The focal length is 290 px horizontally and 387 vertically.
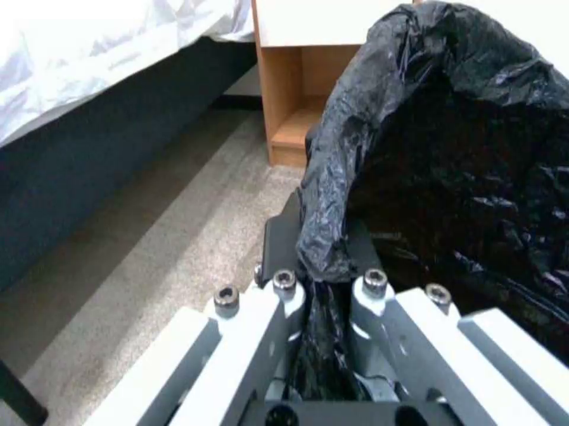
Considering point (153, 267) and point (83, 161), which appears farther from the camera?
point (153, 267)

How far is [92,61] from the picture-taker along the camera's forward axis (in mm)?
441

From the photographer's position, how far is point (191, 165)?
1.00 metres

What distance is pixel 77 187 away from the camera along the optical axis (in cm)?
48.1

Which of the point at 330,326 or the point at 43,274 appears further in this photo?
the point at 43,274

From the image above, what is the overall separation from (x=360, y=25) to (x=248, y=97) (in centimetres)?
68.0

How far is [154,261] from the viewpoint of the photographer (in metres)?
0.71

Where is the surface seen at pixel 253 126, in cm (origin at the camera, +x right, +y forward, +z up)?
(-11.8, 114.0, 24.7)

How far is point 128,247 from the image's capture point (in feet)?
2.47

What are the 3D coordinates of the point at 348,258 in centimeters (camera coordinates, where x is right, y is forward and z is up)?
(2.3, 10.4, -1.3)

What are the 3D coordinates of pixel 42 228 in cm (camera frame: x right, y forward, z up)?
(-37.1, 44.0, -2.1)

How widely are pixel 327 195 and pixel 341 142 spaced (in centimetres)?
1.8

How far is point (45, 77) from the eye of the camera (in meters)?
0.39

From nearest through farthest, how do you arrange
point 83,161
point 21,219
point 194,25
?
point 21,219 → point 83,161 → point 194,25

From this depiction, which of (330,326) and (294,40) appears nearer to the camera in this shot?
(330,326)

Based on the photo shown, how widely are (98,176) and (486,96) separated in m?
0.57

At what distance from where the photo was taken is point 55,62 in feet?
1.30

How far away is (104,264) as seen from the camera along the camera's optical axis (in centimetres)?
72.1

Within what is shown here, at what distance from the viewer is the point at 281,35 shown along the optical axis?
2.437 feet

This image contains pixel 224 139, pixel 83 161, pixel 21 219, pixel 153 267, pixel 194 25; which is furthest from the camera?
pixel 224 139

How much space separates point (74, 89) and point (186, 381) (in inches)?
19.25

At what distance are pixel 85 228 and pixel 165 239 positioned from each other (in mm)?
266
